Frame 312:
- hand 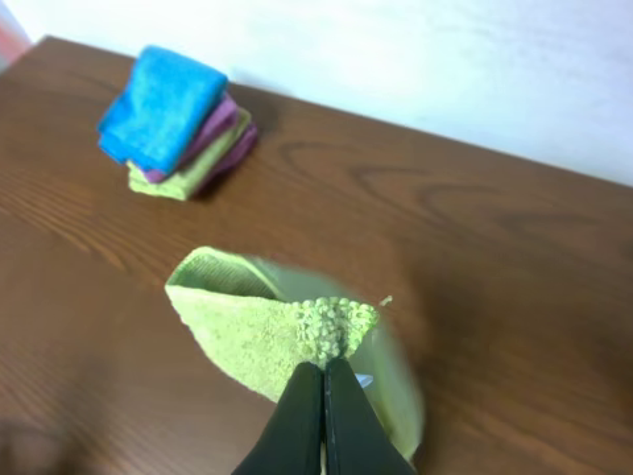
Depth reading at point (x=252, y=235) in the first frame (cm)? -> 54
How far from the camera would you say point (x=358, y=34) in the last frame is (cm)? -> 55
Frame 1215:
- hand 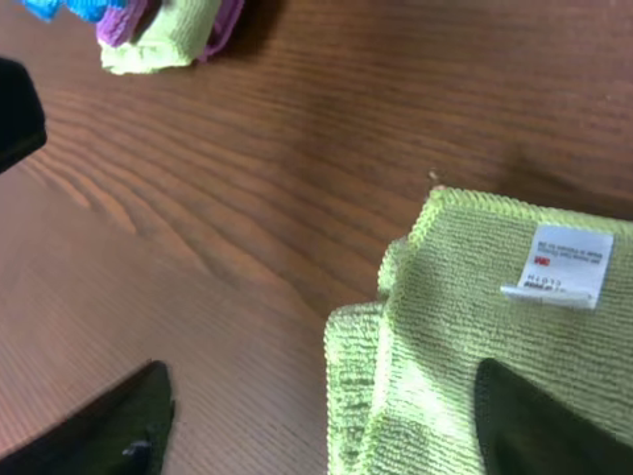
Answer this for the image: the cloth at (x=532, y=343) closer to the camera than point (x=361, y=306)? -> Yes.
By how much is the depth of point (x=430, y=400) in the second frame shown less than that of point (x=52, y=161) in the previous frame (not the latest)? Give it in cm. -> 54
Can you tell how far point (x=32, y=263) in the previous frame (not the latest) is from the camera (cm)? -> 56
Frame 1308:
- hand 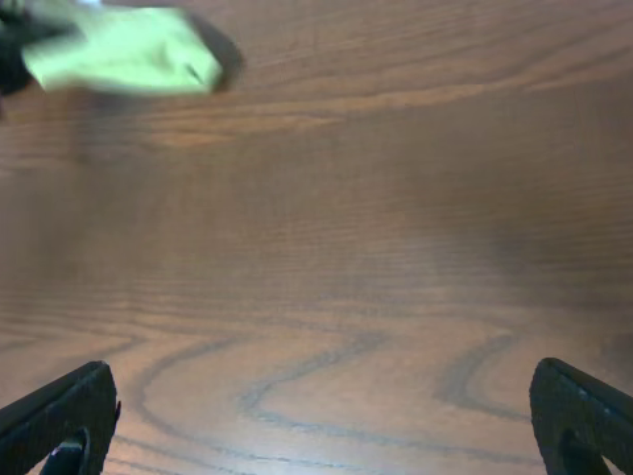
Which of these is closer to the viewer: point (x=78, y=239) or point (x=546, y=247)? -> point (x=546, y=247)
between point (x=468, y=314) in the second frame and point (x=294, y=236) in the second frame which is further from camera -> point (x=294, y=236) in the second frame
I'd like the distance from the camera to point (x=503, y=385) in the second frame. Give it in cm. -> 8
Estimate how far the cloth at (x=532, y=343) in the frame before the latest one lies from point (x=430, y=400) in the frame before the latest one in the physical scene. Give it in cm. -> 3
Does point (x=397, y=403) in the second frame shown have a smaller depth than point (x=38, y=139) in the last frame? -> Yes.
